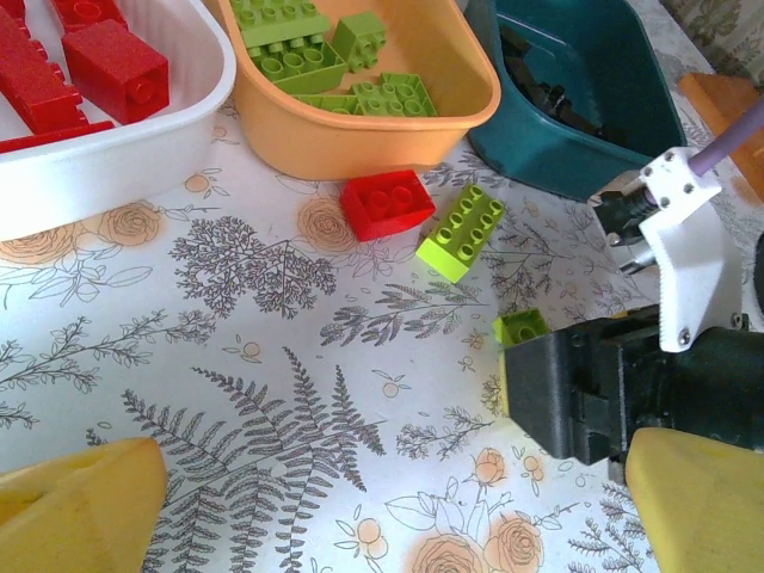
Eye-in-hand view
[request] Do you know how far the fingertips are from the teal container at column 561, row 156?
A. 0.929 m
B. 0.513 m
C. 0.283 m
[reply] C.
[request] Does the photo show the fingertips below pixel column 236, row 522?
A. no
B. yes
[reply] A.
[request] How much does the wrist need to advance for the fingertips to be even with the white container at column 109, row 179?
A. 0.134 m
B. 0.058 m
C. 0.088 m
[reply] A.
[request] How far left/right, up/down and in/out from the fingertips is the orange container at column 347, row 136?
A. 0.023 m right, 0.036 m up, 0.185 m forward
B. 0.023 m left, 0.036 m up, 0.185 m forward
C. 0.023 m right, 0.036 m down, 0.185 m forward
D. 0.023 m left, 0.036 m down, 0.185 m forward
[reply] B.
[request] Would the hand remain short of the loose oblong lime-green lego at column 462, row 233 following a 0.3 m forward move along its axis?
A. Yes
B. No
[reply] B.
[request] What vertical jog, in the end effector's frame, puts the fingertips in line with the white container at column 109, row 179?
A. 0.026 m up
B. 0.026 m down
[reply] A.
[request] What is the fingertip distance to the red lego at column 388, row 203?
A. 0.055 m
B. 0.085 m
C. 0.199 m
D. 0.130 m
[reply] C.
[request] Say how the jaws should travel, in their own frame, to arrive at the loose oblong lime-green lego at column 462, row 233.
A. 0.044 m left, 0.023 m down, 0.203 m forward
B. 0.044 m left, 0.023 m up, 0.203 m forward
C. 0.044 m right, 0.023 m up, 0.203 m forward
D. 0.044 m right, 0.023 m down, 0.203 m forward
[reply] D.
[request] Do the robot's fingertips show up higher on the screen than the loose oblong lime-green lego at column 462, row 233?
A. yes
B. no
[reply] B.
